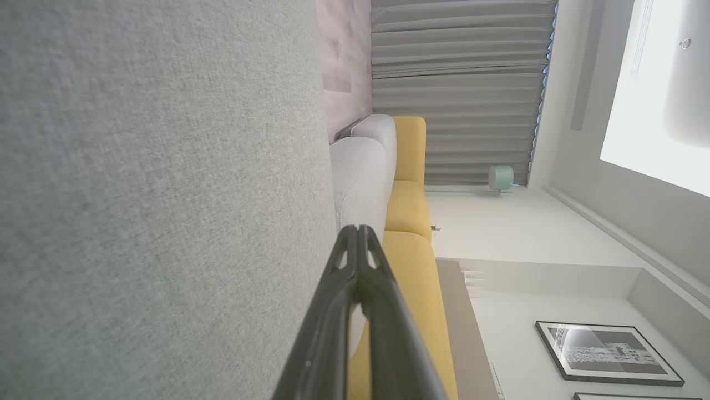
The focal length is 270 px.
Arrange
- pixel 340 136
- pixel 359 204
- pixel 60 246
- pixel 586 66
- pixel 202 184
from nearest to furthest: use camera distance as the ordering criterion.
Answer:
1. pixel 60 246
2. pixel 202 184
3. pixel 359 204
4. pixel 340 136
5. pixel 586 66

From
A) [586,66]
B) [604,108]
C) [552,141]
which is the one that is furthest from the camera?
[552,141]

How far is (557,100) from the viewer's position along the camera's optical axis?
10.107 feet

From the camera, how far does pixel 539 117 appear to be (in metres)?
3.179

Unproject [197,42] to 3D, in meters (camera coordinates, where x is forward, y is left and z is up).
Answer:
(0.135, 0.080, 0.087)

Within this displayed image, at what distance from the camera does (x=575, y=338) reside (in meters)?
1.606

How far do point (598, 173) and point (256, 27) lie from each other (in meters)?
3.453

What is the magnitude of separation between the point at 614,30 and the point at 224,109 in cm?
368.7

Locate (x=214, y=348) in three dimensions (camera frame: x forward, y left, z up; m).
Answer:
(0.153, 0.081, -0.078)

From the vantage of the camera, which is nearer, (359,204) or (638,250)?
(359,204)

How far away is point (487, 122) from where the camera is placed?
334.8 cm

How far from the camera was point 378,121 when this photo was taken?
6.946ft

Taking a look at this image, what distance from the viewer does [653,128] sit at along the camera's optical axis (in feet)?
6.775

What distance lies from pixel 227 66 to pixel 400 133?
2.803 metres

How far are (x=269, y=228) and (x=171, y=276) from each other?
0.276 ft

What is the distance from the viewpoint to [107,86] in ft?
0.315

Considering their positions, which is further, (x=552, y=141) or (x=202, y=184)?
(x=552, y=141)

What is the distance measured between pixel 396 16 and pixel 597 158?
8.631ft

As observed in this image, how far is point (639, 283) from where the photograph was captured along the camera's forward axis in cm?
179.4

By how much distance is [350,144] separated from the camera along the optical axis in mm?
1309

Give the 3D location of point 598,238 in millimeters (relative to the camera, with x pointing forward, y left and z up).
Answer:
(2201, -2033, -217)

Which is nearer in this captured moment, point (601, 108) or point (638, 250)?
point (638, 250)

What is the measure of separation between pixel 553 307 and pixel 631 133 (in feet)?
5.685
